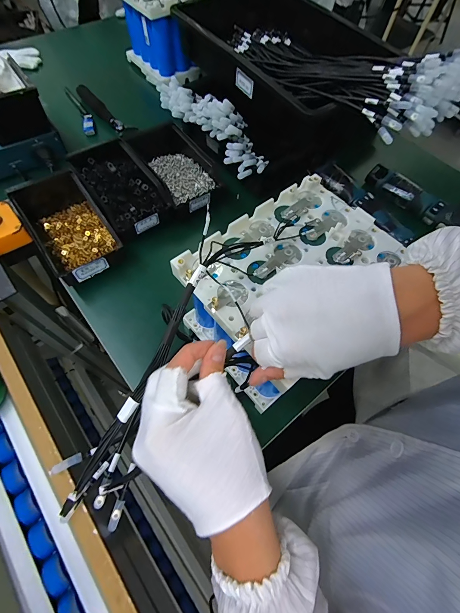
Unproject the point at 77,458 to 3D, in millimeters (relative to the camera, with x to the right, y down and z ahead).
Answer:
(-171, 170, 329)

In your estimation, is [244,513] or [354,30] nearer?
[244,513]

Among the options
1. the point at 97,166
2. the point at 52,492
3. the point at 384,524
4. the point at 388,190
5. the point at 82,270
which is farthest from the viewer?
the point at 388,190

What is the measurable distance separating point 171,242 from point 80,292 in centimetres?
17.0

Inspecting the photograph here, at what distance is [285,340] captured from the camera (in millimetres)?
211

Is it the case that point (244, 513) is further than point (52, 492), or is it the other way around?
point (52, 492)

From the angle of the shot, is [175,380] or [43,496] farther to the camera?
[43,496]

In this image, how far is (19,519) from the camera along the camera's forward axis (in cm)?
32.1

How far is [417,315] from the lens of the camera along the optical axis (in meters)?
0.202

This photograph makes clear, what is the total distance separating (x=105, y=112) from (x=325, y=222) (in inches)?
23.33

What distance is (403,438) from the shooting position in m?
0.334

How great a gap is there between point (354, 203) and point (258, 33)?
1.492 ft

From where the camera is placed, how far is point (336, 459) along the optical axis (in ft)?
1.466

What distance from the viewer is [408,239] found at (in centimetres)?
49.7

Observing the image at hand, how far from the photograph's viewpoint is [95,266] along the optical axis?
448mm

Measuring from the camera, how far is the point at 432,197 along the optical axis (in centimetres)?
55.0

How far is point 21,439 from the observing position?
1.167 feet

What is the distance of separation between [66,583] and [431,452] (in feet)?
1.284

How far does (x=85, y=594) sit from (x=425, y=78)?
0.754 meters

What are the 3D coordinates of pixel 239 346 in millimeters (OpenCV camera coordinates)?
(8, 36, 265)

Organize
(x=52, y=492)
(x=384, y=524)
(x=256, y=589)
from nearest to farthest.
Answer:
(x=256, y=589) → (x=384, y=524) → (x=52, y=492)

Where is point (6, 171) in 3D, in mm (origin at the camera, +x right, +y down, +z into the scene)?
(-416, -251, 546)

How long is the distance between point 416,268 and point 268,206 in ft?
0.661
